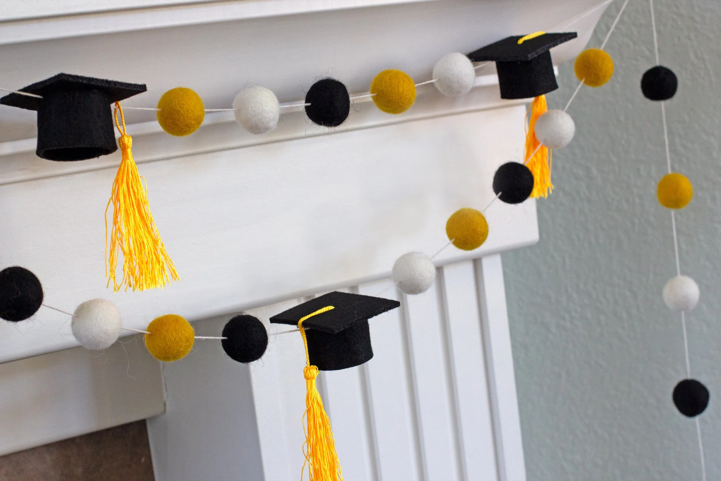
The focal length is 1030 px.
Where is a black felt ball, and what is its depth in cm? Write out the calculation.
Position in the image: (328, 102)
Endpoints: (326, 78), (329, 126)
Apparent size = √((329 − 326)² + (126 − 78)²) = 48 px
Actual size ≈ 2.4 cm
Distance from the camera = focal length × actual size ÷ apparent size = 1030 × 2.4 ÷ 48 = 51.5 cm
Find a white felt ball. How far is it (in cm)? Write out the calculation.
Position in the image: (97, 324)
Endpoints: (81, 344), (112, 303)
Apparent size = √((112 − 81)² + (344 − 303)²) = 51 px
Actual size ≈ 2.5 cm
Distance from the camera = focal length × actual size ÷ apparent size = 1030 × 2.5 ÷ 51 = 50.5 cm
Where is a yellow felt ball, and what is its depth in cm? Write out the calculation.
Position in the image: (169, 337)
Endpoints: (145, 344), (195, 331)
Apparent size = √((195 − 145)² + (344 − 331)²) = 52 px
Actual size ≈ 2.6 cm
Distance from the camera = focal length × actual size ÷ apparent size = 1030 × 2.6 ÷ 52 = 51.5 cm
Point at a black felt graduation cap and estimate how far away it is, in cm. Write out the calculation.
Position in the image: (338, 328)
Endpoints: (270, 321), (399, 305)
Apparent size = √((399 − 270)² + (321 − 305)²) = 130 px
Actual size ≈ 6.6 cm
Distance from the camera = focal length × actual size ÷ apparent size = 1030 × 6.6 ÷ 130 = 52.3 cm
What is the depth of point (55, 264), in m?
0.535
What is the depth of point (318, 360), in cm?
53.1
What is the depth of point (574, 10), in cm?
59.9
